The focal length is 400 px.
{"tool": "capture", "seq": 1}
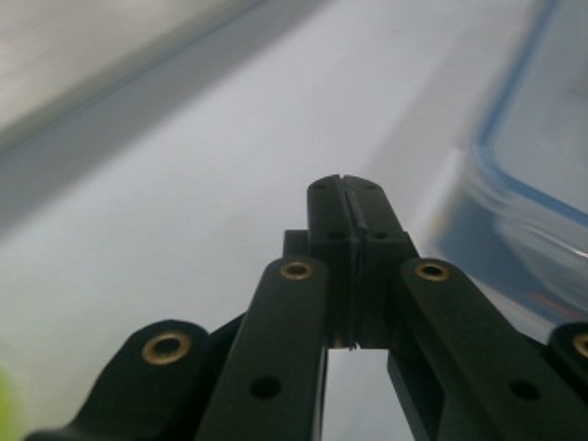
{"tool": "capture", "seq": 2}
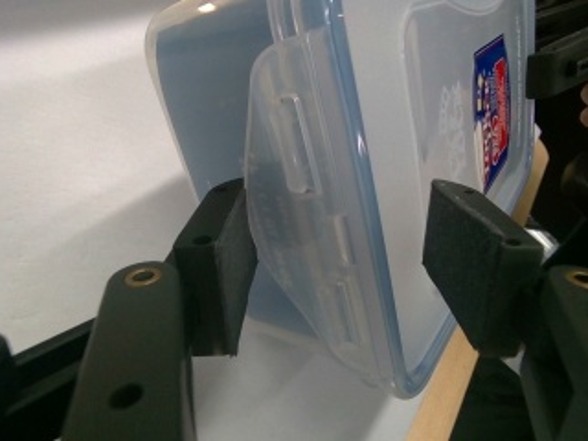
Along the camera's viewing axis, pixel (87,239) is 5.6 inches out.
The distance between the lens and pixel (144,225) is 6.0 inches.
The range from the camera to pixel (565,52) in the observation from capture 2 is 7.2 inches.
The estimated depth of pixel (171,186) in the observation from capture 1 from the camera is 8.0 inches.
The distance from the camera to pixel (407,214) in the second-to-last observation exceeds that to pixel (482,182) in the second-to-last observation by 2.6 inches.
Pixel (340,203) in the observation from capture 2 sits 3.6 inches from the camera.
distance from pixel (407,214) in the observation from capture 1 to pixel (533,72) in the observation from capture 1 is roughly 3.2 inches
